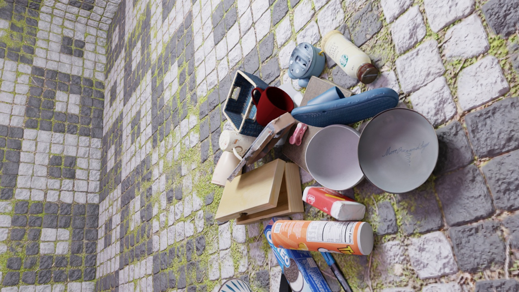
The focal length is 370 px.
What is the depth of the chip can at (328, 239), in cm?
77.5
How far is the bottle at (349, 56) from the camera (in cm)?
80.9
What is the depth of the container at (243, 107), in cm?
108.1
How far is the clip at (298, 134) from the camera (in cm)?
88.4
